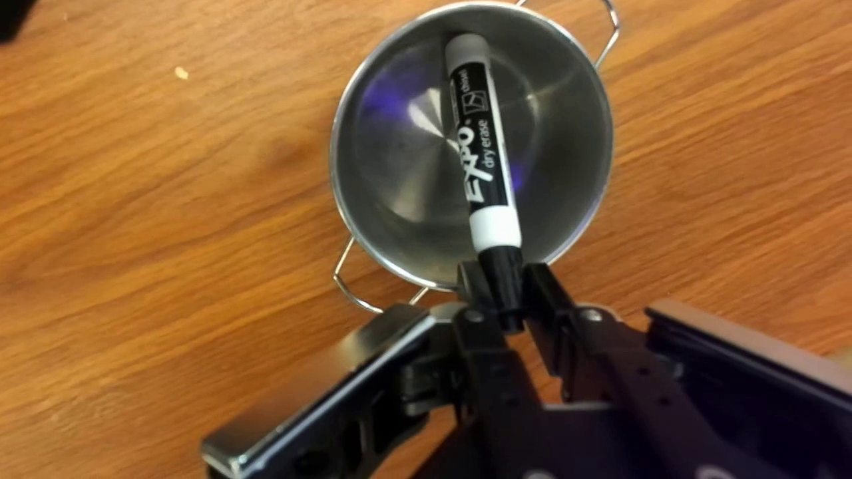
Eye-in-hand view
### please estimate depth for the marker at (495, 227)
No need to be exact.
16cm

